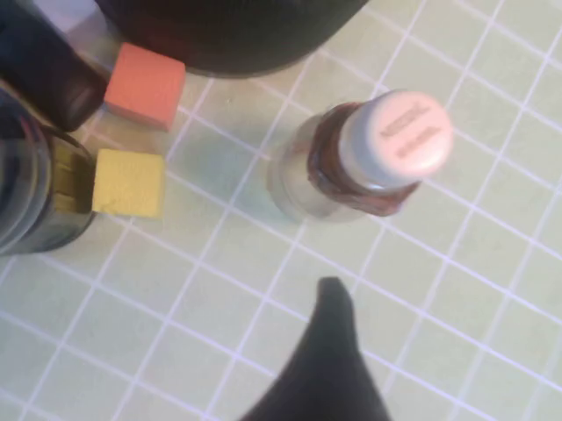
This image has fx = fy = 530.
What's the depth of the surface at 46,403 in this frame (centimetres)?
About 30.5 cm.
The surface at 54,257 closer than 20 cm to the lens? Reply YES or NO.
NO.
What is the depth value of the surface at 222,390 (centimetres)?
About 32.1 cm.
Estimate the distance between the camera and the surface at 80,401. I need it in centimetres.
About 30.8 cm.
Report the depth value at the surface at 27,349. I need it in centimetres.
About 30.7 cm.
